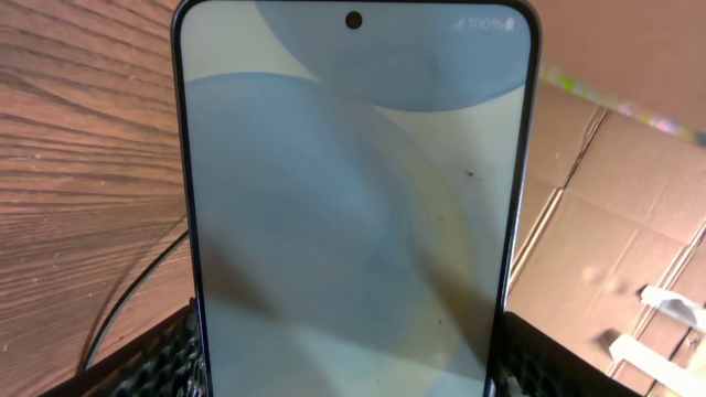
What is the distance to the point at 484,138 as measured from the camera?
76 millimetres

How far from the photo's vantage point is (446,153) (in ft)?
0.26

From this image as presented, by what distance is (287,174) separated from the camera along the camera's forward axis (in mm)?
79

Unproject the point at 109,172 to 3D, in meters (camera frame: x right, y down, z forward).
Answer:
(-0.127, -0.014, 0.184)

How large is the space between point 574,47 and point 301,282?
2.659ft

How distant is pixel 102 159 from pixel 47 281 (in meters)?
0.07

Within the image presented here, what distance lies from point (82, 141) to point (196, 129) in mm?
124

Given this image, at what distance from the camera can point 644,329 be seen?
847mm

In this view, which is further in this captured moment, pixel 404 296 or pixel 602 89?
pixel 602 89

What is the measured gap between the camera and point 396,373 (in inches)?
3.53

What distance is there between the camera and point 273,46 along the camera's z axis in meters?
0.07

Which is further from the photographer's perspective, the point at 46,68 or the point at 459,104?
the point at 46,68

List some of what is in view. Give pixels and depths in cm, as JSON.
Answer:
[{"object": "lit screen", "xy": [353, 210], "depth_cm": 8.1}]

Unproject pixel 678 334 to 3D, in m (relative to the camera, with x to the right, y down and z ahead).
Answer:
(0.762, 0.318, 0.833)

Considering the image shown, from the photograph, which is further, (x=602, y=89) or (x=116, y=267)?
(x=602, y=89)

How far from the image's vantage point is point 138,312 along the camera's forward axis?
10.37 inches

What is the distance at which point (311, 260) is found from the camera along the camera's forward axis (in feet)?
0.27

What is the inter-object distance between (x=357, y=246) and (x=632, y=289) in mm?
1035
